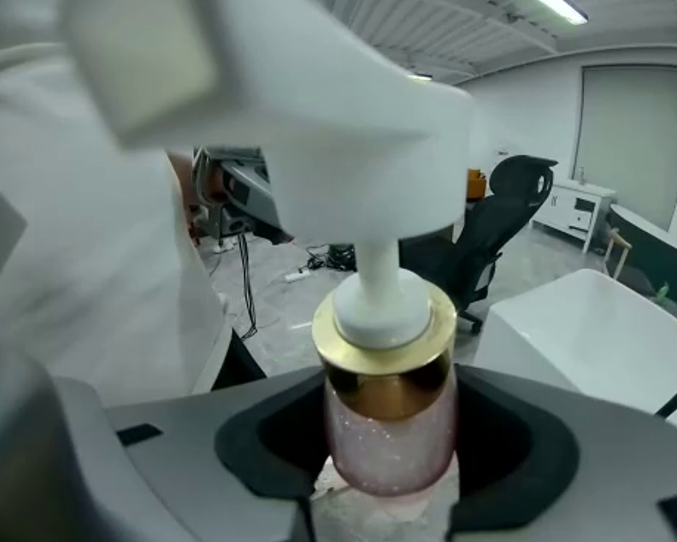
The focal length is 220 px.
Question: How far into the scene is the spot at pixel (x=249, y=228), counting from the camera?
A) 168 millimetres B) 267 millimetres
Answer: B)

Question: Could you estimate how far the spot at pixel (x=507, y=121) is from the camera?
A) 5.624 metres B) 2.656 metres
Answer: B)

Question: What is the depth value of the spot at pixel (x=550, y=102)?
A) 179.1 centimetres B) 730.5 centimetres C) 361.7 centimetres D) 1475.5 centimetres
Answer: A)

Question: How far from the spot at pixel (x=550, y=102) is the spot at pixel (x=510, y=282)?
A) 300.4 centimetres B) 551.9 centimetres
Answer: A)

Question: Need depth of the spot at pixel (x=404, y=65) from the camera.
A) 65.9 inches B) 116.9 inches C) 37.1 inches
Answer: B)

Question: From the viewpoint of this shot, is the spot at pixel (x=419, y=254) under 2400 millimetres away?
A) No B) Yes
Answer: B)

